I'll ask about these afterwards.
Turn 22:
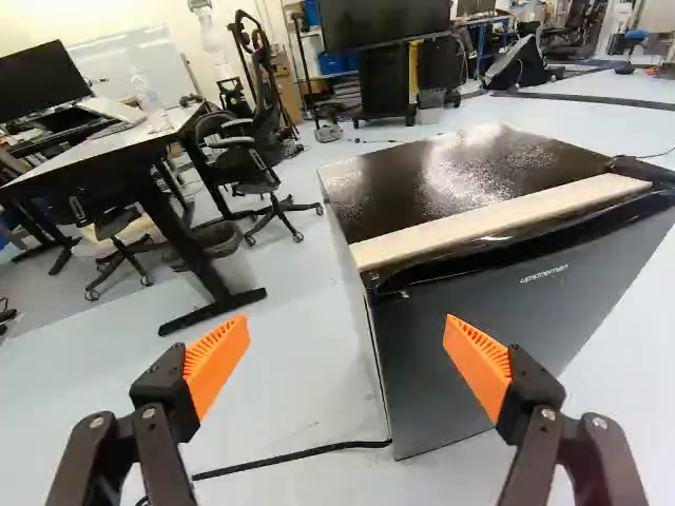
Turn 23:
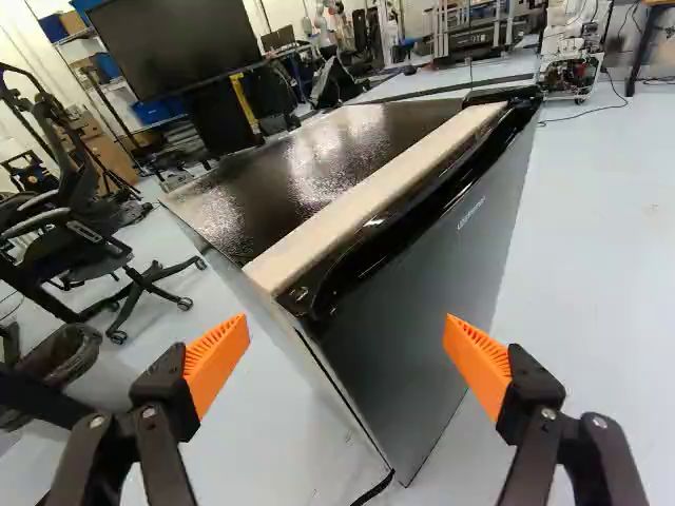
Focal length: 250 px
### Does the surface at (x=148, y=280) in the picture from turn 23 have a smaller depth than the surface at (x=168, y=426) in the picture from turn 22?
No

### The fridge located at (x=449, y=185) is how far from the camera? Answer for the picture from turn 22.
415 millimetres

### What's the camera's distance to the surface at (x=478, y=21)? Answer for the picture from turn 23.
4159 millimetres

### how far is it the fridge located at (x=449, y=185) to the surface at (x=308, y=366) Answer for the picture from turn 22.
890 millimetres

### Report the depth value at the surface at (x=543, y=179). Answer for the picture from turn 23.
1563 millimetres

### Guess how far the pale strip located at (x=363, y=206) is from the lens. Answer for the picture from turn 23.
237 millimetres

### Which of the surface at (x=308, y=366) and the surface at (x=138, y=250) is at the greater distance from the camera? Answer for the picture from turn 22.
The surface at (x=138, y=250)

